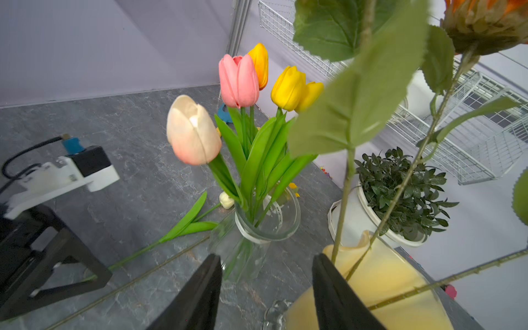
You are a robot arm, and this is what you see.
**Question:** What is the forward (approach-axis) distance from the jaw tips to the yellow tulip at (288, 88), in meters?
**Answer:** The yellow tulip at (288, 88): 0.156 meters.

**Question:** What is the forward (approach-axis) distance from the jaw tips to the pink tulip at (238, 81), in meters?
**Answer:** The pink tulip at (238, 81): 0.106 meters.

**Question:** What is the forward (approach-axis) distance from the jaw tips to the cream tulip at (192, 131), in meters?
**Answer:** The cream tulip at (192, 131): 0.055 meters.

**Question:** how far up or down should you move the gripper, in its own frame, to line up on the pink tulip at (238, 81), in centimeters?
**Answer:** Go 7.4 centimeters up.

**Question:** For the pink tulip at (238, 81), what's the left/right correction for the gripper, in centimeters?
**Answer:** 2.4 centimeters left.

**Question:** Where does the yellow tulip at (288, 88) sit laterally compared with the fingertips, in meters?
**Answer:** 0.024 meters right, more or less.

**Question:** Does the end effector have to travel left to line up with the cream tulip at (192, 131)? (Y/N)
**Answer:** Y

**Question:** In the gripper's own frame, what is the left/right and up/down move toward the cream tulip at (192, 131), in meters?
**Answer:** You'd move 0.049 meters left and 0.049 meters up.

